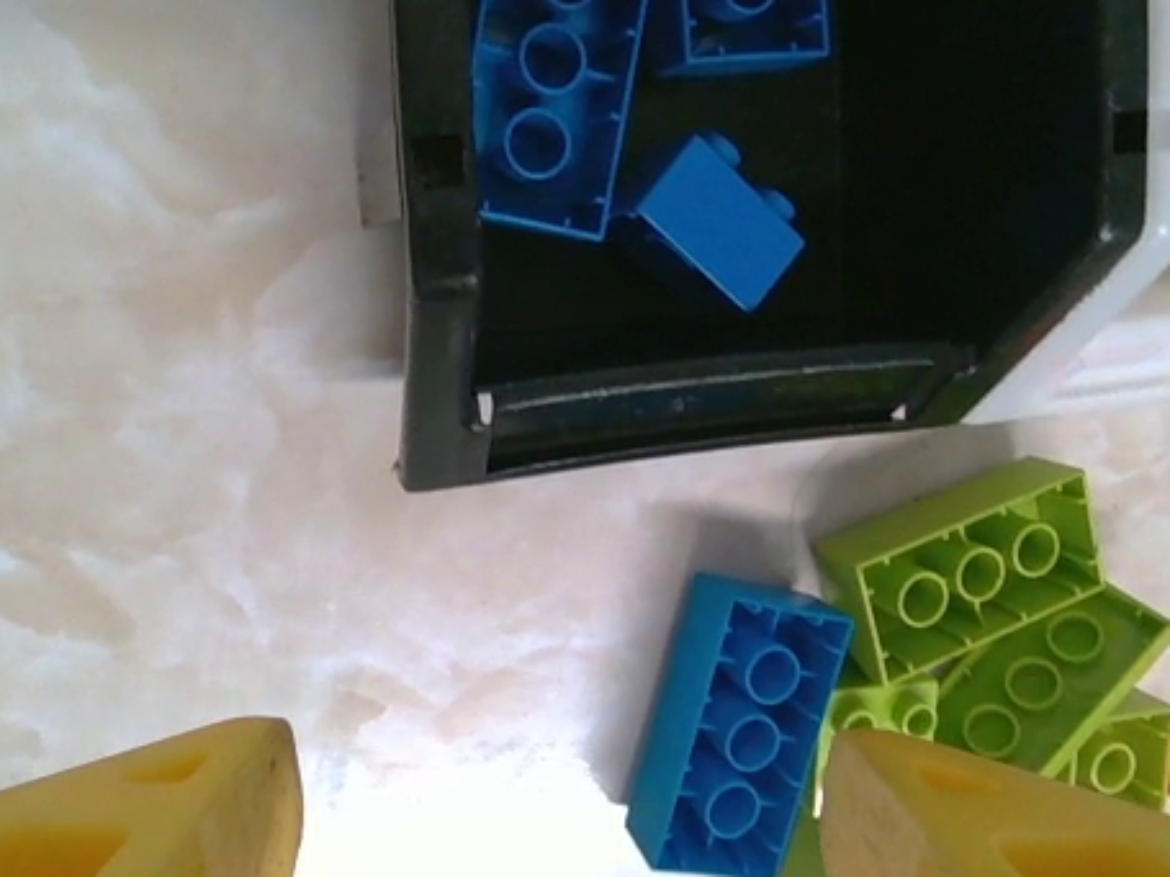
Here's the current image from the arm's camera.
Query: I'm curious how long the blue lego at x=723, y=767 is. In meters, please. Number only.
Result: 0.066
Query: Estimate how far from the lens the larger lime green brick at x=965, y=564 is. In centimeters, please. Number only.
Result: 23.4
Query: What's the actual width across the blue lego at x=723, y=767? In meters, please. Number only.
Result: 0.037
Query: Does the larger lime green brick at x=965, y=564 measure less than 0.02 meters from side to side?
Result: no
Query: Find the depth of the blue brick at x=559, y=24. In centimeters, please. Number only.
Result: 18.8
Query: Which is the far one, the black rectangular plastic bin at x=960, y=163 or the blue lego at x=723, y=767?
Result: blue lego
